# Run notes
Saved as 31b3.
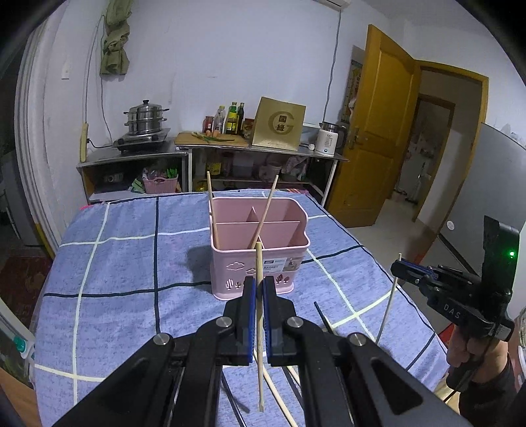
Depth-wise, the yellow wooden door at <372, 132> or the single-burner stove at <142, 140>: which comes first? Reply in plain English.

The single-burner stove, it seems.

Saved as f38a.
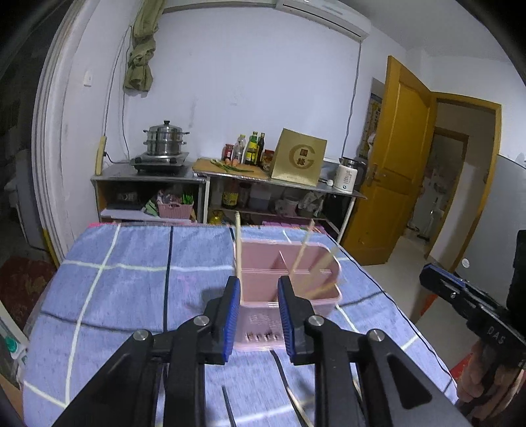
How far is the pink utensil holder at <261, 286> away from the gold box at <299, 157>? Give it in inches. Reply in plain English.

They're about 40.4 in apart.

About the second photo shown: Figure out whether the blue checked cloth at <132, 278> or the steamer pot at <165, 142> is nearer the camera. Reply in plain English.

the blue checked cloth

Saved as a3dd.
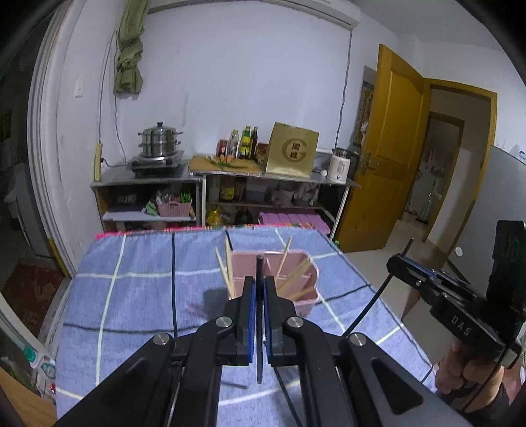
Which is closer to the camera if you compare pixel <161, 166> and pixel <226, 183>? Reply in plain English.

The nearer one is pixel <161, 166>.

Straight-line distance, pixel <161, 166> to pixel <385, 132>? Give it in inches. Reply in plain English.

That's roughly 64.6 in.

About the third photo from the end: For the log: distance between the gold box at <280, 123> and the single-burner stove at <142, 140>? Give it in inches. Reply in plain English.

About 32.2 in apart.

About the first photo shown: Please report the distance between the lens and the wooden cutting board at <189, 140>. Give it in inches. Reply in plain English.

Close to 41.7 in.

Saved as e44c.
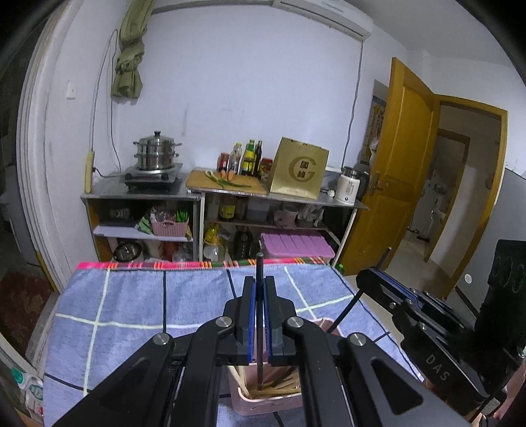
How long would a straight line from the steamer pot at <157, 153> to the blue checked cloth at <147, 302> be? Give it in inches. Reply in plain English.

I'd say 36.1 in.

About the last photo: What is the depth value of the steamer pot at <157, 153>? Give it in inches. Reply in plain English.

Depth: 38.6 in.

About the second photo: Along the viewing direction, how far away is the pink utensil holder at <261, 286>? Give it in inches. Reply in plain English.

Around 10.5 in.

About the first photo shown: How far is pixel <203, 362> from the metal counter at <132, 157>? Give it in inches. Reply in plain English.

That's roughly 47.0 in.

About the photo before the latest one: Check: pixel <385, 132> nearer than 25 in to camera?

Nope.

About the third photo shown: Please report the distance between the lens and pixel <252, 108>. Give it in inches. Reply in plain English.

That's 53.2 in.

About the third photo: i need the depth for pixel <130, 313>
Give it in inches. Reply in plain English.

Approximately 12.8 in.

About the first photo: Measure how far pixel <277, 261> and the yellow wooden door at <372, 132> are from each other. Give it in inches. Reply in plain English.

Roughly 63.6 in in a straight line.

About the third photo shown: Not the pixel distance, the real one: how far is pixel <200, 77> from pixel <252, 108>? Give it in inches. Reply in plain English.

Estimated: 19.2 in.

